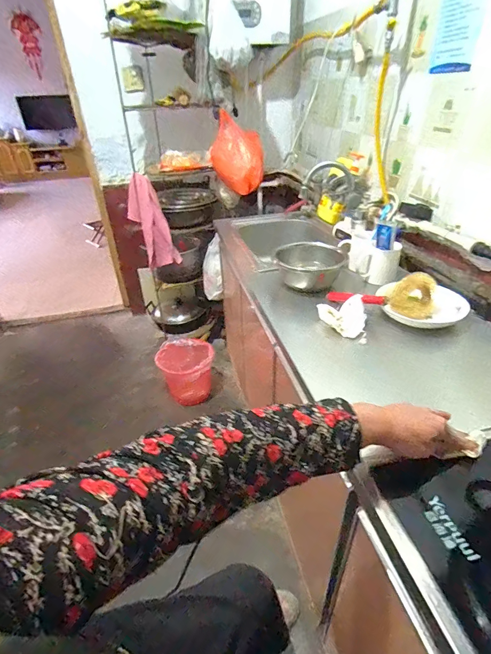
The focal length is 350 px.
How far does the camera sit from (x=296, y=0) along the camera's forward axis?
160.8cm

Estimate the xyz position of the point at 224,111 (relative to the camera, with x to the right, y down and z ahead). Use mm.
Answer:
(-86, -905, 1463)

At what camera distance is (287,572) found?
107.0 cm

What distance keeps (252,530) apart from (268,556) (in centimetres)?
8.7

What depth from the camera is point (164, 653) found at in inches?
19.05

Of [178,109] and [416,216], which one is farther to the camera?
[178,109]

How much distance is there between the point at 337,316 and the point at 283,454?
0.46 meters

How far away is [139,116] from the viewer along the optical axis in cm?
173.9

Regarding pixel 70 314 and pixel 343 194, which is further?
pixel 70 314

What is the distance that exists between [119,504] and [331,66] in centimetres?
178.9

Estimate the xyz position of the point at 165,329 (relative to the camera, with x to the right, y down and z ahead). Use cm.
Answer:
(-45.3, 1.7, 198.2)

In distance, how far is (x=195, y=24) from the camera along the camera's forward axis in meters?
1.27

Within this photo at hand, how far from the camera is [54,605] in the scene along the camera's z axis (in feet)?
0.59

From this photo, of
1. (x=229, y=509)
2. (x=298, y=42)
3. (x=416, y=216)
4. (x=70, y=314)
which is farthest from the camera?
(x=70, y=314)

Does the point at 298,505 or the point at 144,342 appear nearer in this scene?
the point at 298,505

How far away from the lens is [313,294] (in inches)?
35.98

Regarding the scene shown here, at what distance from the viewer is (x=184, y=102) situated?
4.763 ft

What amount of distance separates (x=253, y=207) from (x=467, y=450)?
69.34 inches

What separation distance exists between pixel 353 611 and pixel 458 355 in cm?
64.8

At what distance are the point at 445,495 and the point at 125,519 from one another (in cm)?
56.2

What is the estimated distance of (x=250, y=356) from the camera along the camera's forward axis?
1.52m

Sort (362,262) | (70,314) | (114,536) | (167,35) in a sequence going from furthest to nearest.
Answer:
(70,314)
(167,35)
(362,262)
(114,536)

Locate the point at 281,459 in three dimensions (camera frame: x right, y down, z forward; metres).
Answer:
(0.035, 0.129, 0.340)
